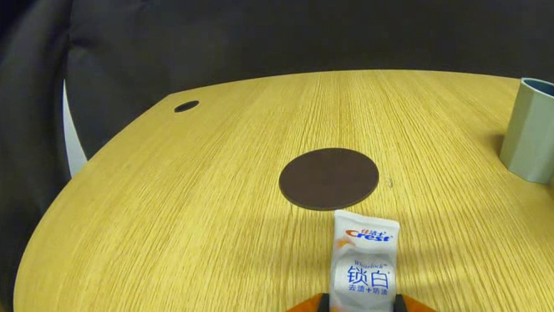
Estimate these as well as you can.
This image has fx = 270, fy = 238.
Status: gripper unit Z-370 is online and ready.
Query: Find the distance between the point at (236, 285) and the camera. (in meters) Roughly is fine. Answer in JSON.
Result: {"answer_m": 0.17}
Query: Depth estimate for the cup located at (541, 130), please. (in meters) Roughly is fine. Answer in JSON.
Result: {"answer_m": 0.15}
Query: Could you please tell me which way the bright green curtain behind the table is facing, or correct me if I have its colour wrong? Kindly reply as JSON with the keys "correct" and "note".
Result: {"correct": false, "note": "The fabric behind the table is black or very dark, not bright green."}
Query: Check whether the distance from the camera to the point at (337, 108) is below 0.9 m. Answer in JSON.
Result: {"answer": true}
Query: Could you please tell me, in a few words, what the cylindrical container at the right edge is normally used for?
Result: Holding drinks or small items.
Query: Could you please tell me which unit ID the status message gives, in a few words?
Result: The unit ID is Z-370.
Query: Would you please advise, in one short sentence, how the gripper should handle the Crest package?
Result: Please hold it gently but securely, so that it isn't squeezed too hard.
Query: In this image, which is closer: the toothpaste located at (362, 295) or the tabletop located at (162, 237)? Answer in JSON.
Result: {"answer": "toothpaste"}
